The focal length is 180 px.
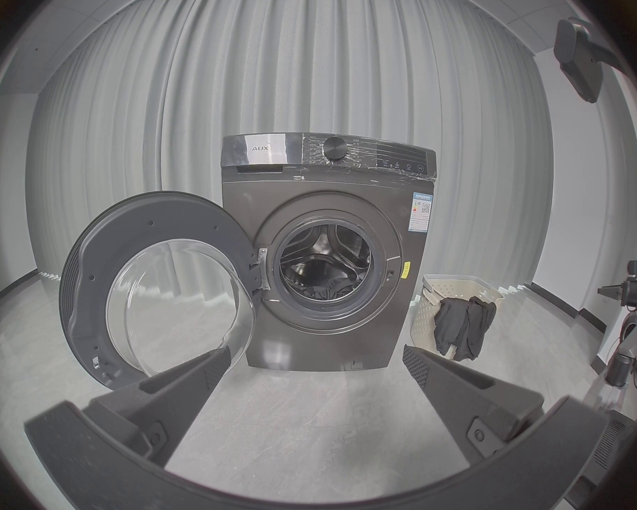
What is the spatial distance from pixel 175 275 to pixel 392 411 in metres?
1.402

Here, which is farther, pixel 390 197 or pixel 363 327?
pixel 363 327

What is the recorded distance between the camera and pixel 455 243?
1.134 meters

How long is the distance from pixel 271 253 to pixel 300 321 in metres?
0.254

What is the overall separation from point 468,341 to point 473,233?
921mm

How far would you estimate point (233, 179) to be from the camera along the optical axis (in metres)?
0.432

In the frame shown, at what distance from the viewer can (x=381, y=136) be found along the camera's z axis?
918 mm

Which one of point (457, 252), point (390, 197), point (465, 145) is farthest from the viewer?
point (457, 252)

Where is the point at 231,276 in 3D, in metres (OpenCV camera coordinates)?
(-0.190, 0.047, 0.370)

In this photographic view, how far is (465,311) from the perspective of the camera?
57.2 centimetres

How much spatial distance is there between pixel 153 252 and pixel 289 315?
0.436m

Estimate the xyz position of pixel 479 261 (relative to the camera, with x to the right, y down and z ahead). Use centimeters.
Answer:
(127.8, 4.7, 116.2)

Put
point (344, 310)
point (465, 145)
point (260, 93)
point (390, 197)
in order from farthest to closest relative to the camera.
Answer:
point (465, 145) > point (260, 93) > point (344, 310) > point (390, 197)

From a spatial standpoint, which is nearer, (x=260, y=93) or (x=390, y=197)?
(x=390, y=197)

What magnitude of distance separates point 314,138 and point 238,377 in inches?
34.76

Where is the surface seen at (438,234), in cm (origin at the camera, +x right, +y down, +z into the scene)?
(81.7, -13.9, 110.1)

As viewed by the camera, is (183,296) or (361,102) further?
(183,296)

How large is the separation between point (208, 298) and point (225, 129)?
102.6cm

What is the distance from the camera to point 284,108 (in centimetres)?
79.1

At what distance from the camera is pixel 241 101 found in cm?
76.2

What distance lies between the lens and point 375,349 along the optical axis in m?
0.642

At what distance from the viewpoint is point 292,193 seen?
0.451 m

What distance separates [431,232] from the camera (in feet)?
3.654
